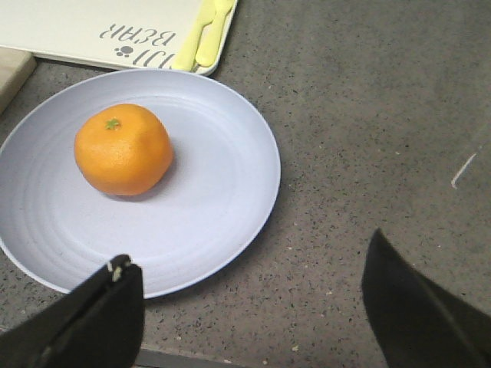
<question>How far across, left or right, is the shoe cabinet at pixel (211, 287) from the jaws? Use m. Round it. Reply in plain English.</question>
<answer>I don't see the shoe cabinet anywhere in the frame.</answer>
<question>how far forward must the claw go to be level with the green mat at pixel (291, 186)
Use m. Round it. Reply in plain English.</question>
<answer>I don't see any green mat in this image.</answer>
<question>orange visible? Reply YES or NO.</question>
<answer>YES</answer>
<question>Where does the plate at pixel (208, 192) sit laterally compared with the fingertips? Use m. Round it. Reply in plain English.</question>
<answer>Best guess: 0.03 m left.</answer>
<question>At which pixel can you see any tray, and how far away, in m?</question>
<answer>(77, 26), 0.45 m</answer>
